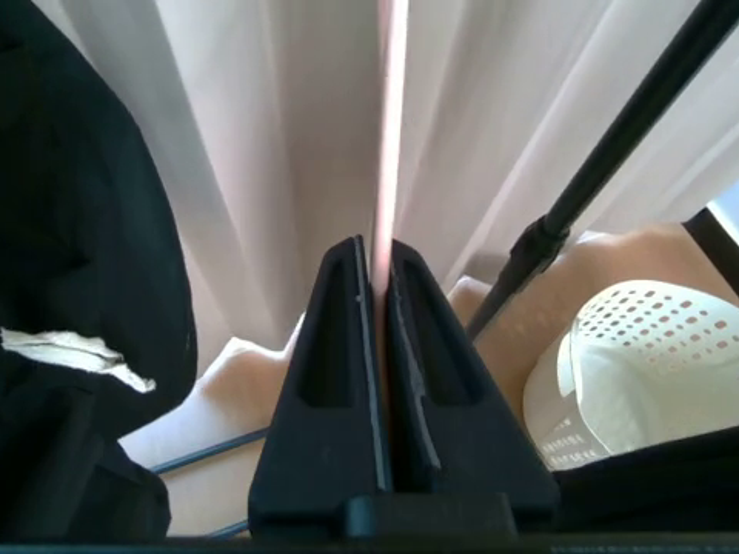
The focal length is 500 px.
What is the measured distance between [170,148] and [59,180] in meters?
0.194

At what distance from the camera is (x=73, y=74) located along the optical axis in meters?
0.341

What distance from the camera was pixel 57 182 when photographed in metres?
0.306

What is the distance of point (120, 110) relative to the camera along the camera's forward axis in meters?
0.406

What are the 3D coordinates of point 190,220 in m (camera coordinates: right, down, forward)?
(-0.225, -0.071, 0.608)

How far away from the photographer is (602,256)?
4.481 feet

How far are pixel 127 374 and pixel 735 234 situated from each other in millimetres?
1435

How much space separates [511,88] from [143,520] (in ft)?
2.028

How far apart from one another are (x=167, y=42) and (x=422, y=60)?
0.873ft

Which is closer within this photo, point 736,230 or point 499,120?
point 499,120

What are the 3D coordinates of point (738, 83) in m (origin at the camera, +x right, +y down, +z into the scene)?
(0.591, -0.311, 0.841)

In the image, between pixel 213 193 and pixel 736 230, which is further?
pixel 736 230

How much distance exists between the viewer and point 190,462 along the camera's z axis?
41.01 inches

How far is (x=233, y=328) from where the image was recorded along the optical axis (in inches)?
39.32

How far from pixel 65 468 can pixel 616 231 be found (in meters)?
1.373

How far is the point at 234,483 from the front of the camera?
1.042m

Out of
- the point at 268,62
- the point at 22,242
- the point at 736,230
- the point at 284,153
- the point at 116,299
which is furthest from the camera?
the point at 736,230

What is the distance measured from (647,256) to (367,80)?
1.120 m

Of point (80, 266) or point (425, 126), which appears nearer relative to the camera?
point (80, 266)

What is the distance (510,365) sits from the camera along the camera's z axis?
3.970ft

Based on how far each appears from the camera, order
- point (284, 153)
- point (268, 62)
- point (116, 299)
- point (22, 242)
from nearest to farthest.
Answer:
point (22, 242)
point (116, 299)
point (268, 62)
point (284, 153)

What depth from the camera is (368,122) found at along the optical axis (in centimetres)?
59.5

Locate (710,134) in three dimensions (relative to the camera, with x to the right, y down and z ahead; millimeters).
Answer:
(638, -268, 977)
